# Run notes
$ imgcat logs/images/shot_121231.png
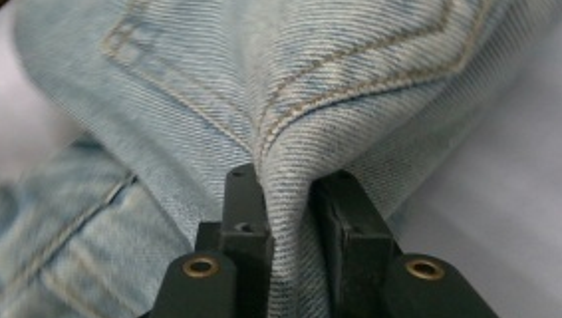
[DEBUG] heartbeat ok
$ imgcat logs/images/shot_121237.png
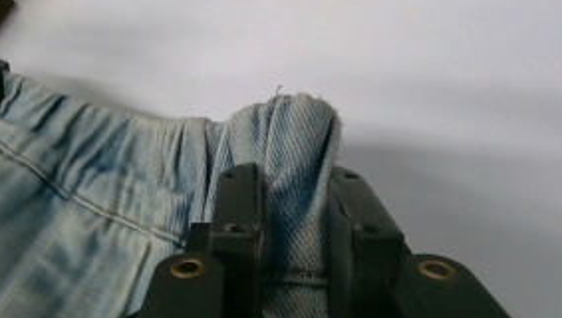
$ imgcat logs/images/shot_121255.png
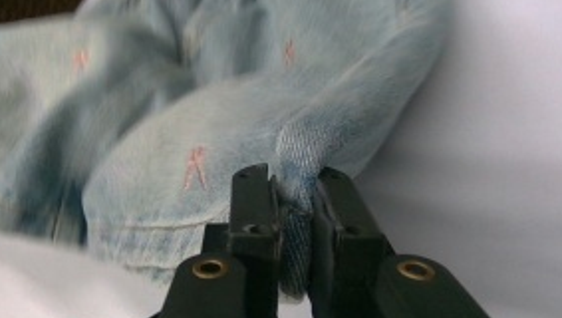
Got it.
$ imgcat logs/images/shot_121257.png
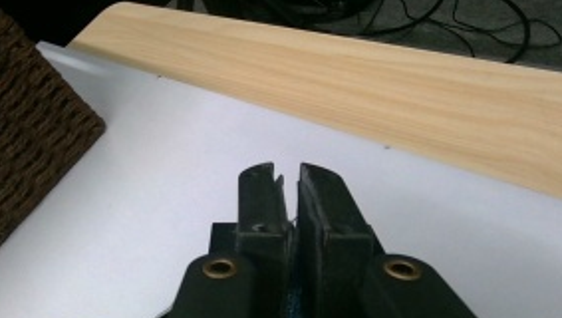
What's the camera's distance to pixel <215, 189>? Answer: Roughly 26.5 centimetres
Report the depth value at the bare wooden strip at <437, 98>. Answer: Roughly 28.7 centimetres
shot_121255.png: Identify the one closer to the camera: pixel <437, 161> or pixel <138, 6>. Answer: Pixel <437, 161>
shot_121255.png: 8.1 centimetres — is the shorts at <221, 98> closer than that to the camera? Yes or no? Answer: No
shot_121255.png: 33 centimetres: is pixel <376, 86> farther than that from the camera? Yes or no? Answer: No
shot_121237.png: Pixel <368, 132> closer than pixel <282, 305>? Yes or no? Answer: No
